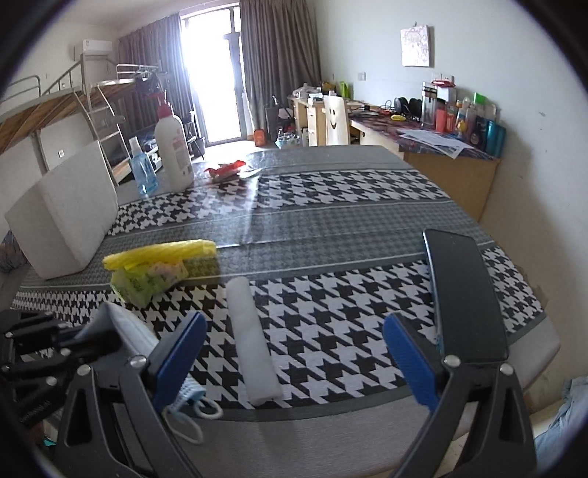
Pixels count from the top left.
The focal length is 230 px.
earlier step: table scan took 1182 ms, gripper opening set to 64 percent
Prompt: How far does the camera sit from the white pump bottle at (172, 147)? Write numbers in words.
Response: thirty-three centimetres

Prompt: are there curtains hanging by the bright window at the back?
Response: yes, there are

Prompt: Need depth of the mask at (128, 329) from the camera. Write numbers in words.
Response: eleven centimetres

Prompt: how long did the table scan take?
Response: 1182 ms

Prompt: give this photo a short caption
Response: robot gripper over a houndstooth-patterned table

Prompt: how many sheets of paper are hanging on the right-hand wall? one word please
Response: one

